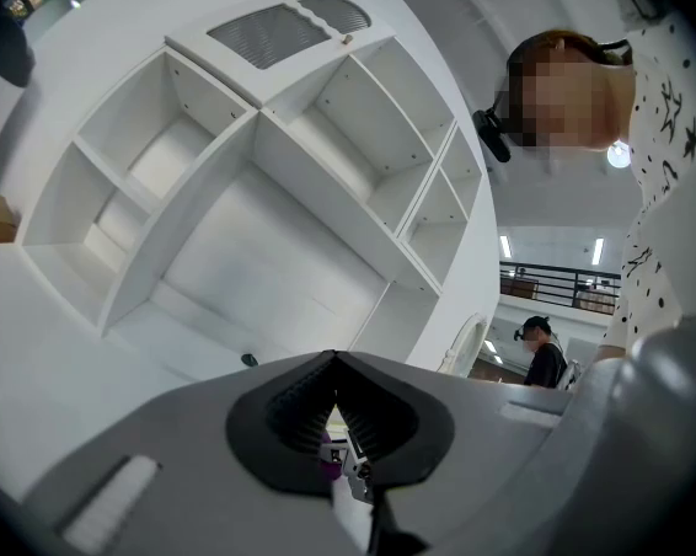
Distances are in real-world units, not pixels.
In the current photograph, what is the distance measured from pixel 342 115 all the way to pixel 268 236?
18.57 inches

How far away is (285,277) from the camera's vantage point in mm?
562

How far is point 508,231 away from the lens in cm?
414.1

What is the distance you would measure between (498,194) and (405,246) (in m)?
5.512

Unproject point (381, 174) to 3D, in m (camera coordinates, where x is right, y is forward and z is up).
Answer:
(0.136, 0.655, 0.404)

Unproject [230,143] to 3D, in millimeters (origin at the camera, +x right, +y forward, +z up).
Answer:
(-205, 240, 235)

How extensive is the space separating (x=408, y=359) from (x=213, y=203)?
2.416 ft

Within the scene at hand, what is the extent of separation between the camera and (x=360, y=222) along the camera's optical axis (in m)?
0.435

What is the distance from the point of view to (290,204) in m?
0.530

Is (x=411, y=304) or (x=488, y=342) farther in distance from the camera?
(x=488, y=342)

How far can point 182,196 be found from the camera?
0.730 feet

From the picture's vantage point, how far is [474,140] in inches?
44.15

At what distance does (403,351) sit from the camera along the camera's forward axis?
0.570 m

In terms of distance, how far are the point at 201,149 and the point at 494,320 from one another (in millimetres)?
5166

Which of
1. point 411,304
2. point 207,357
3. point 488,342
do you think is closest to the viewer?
point 207,357

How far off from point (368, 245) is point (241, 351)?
0.503 m

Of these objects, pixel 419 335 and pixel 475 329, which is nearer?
pixel 419 335

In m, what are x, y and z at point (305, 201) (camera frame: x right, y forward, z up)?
(-0.124, 0.506, 0.226)

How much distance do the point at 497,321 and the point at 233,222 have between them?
5.058 m

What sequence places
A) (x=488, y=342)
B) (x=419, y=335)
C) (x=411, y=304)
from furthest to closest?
(x=488, y=342)
(x=411, y=304)
(x=419, y=335)

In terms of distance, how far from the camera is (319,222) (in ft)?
1.933

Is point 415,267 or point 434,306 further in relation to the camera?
point 434,306

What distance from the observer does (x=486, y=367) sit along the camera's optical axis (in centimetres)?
558.9
